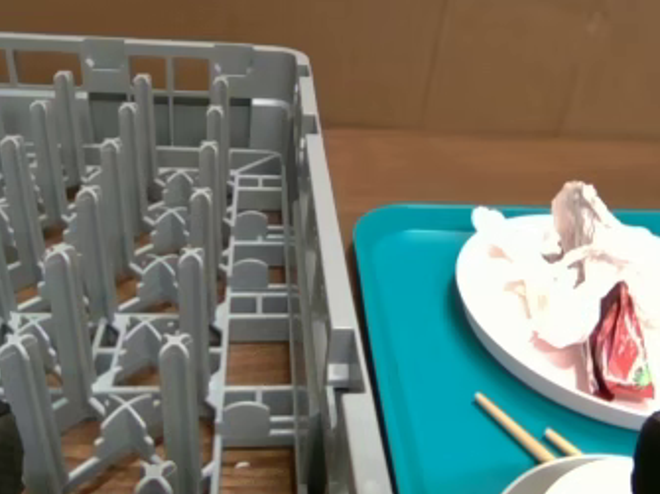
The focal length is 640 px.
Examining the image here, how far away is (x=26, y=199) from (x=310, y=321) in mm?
197

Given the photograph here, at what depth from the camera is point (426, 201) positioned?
0.507 meters

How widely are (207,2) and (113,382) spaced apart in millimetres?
359

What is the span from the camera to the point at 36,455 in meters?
0.237

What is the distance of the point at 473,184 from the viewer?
541 millimetres

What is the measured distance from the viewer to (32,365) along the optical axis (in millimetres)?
217

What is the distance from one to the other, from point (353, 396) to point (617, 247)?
0.226 metres

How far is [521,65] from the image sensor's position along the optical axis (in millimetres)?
599

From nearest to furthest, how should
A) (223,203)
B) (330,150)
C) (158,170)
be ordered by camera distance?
(223,203) → (158,170) → (330,150)

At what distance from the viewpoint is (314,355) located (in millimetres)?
261

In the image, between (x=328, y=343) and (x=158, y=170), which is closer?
(x=328, y=343)

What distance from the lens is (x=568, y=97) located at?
0.624 meters

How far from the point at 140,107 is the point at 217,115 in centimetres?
8.0

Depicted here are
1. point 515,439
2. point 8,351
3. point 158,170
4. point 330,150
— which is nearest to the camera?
point 8,351

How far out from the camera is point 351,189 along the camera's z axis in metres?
0.513

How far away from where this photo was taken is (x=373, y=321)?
36.5cm

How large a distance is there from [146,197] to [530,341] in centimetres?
27.9

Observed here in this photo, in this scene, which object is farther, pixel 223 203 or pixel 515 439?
pixel 223 203

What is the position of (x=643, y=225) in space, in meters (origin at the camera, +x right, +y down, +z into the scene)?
(0.237, -0.017, 0.482)

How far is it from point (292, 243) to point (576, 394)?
0.609 ft

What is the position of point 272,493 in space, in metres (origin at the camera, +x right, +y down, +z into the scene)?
(-0.024, 0.103, 0.275)

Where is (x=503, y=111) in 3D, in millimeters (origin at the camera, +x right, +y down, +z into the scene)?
(171, -135, 626)

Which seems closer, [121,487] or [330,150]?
[121,487]
